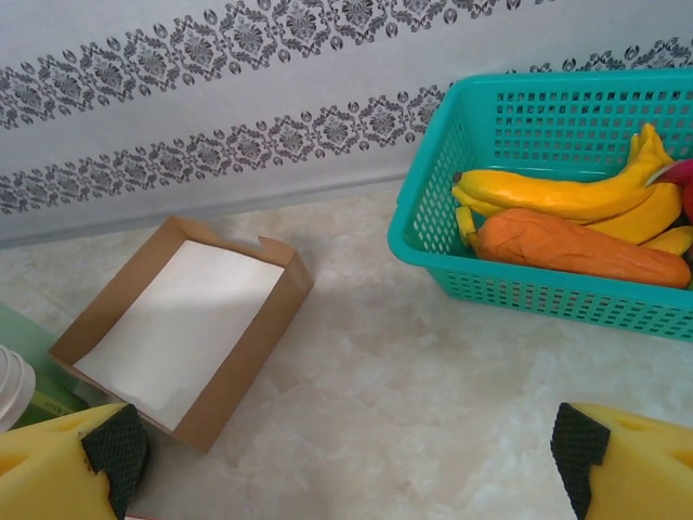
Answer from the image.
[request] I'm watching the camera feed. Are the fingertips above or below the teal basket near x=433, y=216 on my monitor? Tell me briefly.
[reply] In the image, the fingertips are below the teal basket near x=433, y=216.
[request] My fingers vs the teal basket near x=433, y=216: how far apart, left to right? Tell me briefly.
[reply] Looks like 85 mm to the right.
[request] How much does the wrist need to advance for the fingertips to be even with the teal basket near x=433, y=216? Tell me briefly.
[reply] 322 mm ahead.
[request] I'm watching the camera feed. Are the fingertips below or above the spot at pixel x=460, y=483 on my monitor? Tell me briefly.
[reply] In the picture, the fingertips are above the spot at pixel x=460, y=483.
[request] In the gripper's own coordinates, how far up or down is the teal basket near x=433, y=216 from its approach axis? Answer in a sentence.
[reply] It's 64 mm down in the gripper's frame.
